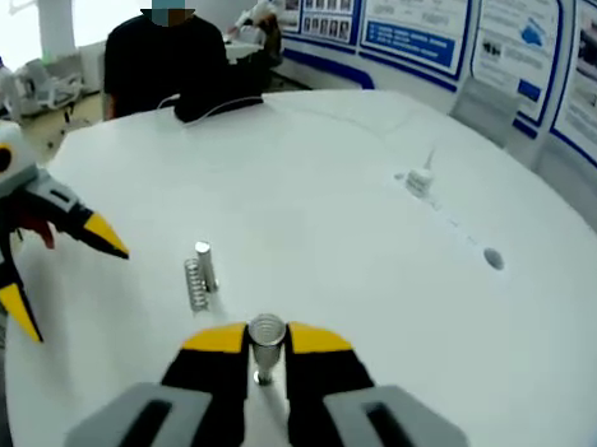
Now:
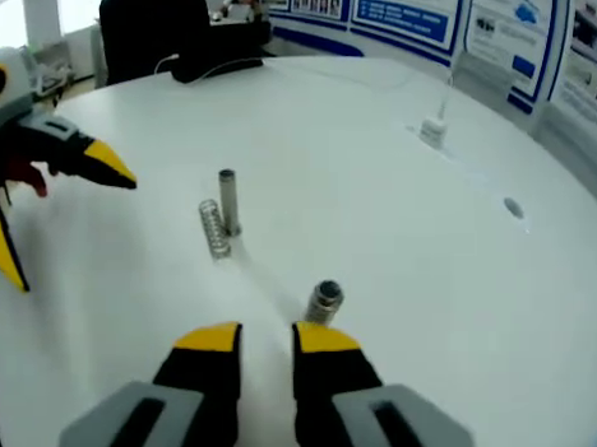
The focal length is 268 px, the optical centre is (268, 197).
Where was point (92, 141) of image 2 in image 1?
[91, 214]
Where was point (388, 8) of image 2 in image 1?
[396, 32]
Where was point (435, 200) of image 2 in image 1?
[409, 258]
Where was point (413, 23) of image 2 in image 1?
[421, 48]
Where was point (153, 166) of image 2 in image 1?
[149, 217]
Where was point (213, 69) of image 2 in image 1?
[215, 108]
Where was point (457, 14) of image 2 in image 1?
[463, 38]
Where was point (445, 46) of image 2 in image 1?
[452, 71]
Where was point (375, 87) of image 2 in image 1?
[372, 127]
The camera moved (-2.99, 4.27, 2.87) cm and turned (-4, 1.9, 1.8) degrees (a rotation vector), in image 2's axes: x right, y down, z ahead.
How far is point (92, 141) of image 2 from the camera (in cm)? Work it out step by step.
Same point in image 1: (91, 214)
Lens distortion: too large to triangulate
Depth ~ 16.5 cm
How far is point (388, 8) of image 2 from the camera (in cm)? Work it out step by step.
Same point in image 1: (396, 32)
Lens distortion: too large to triangulate
Depth ~ 180.5 cm
